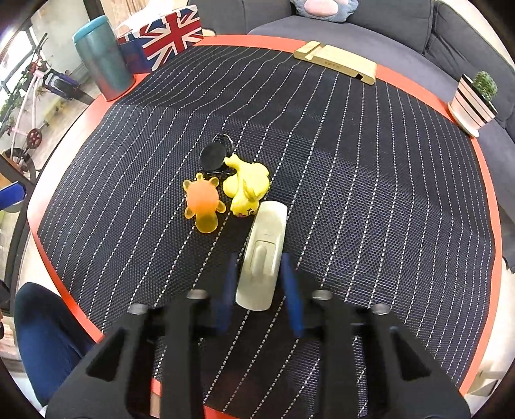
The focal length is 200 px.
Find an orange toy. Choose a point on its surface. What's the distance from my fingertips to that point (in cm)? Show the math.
Where the fingertips would meet: at (258, 264), depth ≈ 12.9 cm
Orange toy: at (203, 203), depth ≈ 13.1 cm
Ahead = object depth − fingertip depth = 13.1 − 12.9 = 0.2 cm
Right of the fingertips ≈ -3.7 cm
Down from the fingertips ≈ -4.0 cm
Distance = √(ahead² + right² + down²) = √(0.2² + (-3.7)² + (-4.0)²) = 5.5 cm
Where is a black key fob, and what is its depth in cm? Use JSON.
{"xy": [212, 156], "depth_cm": 14.6}
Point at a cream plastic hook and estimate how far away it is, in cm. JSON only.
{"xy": [265, 255], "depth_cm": 12.1}
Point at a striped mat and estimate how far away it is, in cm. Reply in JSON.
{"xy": [370, 200], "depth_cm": 13.9}
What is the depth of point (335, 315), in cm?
6.5
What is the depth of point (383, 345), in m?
0.045
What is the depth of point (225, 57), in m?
0.246
